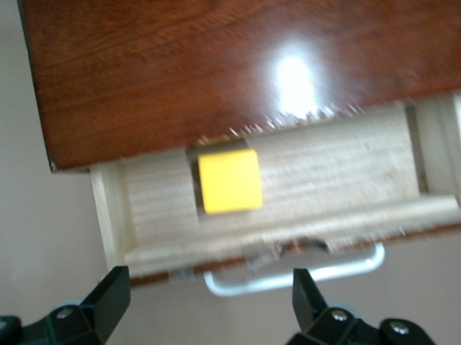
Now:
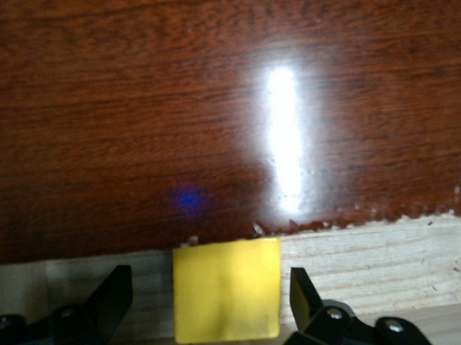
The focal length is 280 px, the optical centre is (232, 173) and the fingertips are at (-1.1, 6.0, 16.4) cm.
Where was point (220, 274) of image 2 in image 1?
[224, 172]
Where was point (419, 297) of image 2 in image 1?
[366, 198]
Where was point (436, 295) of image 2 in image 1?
[378, 196]
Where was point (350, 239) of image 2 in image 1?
[312, 161]
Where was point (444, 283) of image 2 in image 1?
[383, 187]
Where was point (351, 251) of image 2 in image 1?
[314, 169]
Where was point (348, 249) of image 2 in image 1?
[311, 167]
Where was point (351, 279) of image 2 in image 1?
[317, 188]
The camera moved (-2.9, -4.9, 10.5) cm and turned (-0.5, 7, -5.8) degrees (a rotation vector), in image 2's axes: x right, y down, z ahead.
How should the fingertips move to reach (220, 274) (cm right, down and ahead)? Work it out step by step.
Same point in image 1: (224, 172)
Lens distortion: small
Without the rotation = (224, 172) rotated by (0.5, -7, 5.8) degrees = (190, 167)
Disparity in y = 167 - 274 = -107 px
Pixels from centre = 167 - 173 = -6 px
Depth = (focal length * move down - pixels from centre * move ahead) / disparity = (280 * (-4.9) - (-6) * 10.5) / (-107) = (-1372 - (-63)) / (-107) = -1309 / (-107) = 12.2 cm
Right of the camera = (x - centre x) * depth / focal length = (220 - 232) * 12.2 / 280 = -0.5 cm
Down from the camera = (y - centre y) * depth / focal length = (274 - 173) * 12.2 / 280 = 4.4 cm
Offset = (right, down, depth) - fingertips = (-0.5, 4.4, 12.2) - (-1.1, 6.0, 16.4) = (0.6, -1.6, -4.2) cm
Between the fingers? no
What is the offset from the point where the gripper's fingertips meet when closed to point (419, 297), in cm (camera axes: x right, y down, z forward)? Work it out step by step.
Same point in image 1: (366, 198)
Lens distortion: small
Without the rotation = (366, 198) rotated by (0.5, -7, 5.8) degrees = (323, 205)
Disparity in x = 323 - 419 = -96 px
Pixels from centre = 323 - 232 = 91 px
Depth = (focal length * move right - pixels from centre * move ahead) / disparity = (280 * (-2.9) - 91 * 10.5) / (-96) = (-812 - 955.5) / (-96) = -1767.5 / (-96) = 18.4 cm
Right of the camera ~ 12.5 cm
Down from the camera ~ 8.3 cm
Offset = (right, down, depth) - fingertips = (12.5, 8.3, 18.4) - (-1.1, 6.0, 16.4) = (13.6, 2.3, 2.0) cm
Between the fingers? no
